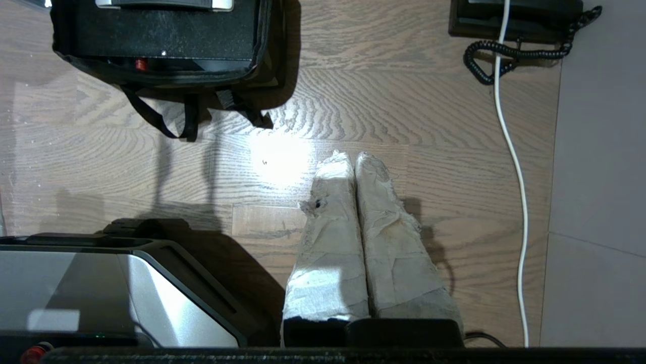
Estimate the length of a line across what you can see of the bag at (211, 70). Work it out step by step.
Real size ≈ 31.0 cm
Endpoints: (82, 70), (284, 70)
Size in the image = 284 − 82 = 202 px
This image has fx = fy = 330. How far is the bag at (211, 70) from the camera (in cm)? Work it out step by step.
Distance from the camera = focal length × real size ÷ size in the image = 330 × 31.0 ÷ 202 = 50.6 cm
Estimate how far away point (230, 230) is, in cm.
63.7
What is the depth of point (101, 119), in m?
0.624
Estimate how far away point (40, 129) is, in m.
0.630
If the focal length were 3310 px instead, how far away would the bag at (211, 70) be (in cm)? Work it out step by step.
Distance from the camera = focal length × real size ÷ size in the image = 3310 × 31.0 ÷ 202 = 508.0 cm
